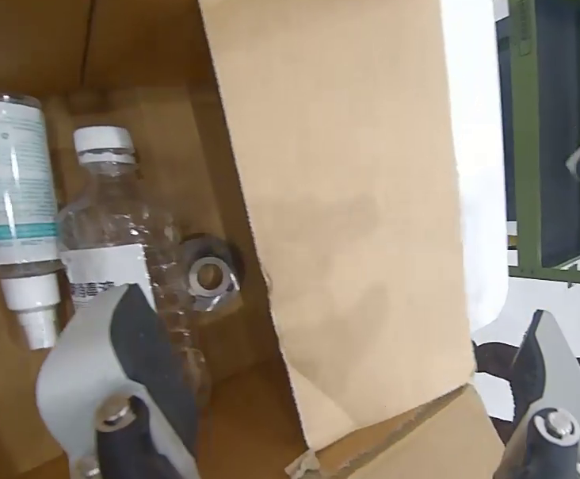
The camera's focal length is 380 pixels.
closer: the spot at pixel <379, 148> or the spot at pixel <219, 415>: The spot at pixel <379, 148>.
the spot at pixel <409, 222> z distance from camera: 20.9 cm.
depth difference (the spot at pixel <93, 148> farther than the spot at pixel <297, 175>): 4.6 cm.
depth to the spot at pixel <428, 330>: 21.3 cm.
